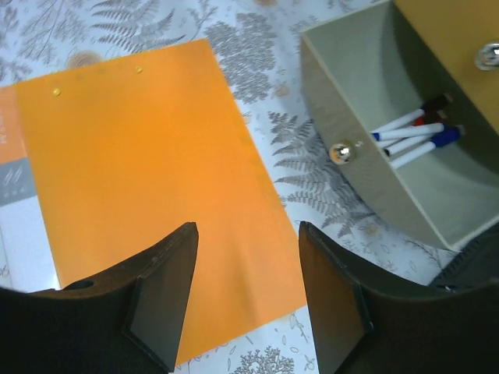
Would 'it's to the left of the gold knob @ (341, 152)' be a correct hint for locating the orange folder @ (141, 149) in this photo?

yes

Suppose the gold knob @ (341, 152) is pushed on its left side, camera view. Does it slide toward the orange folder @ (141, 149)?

no

